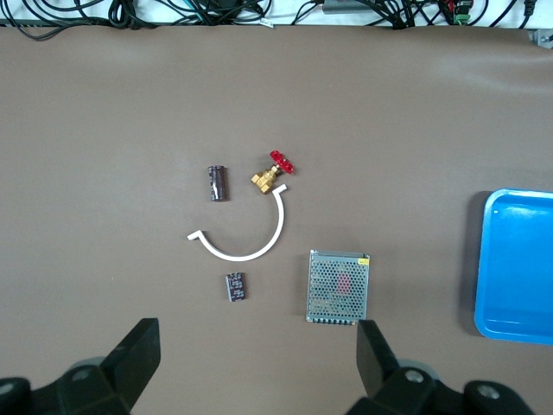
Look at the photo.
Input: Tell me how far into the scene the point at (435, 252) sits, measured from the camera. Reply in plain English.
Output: Approximately 61.1 centimetres.
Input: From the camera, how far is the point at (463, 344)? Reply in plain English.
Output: Its depth is about 60.6 centimetres.
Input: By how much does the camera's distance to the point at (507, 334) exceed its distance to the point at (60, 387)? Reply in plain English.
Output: Looks like 47.0 centimetres.
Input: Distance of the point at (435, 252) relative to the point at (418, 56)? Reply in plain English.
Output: About 36.4 centimetres apart.
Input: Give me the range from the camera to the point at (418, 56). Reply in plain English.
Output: Close to 62.0 centimetres.
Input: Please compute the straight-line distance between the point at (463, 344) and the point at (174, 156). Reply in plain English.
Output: It's about 63.5 centimetres.
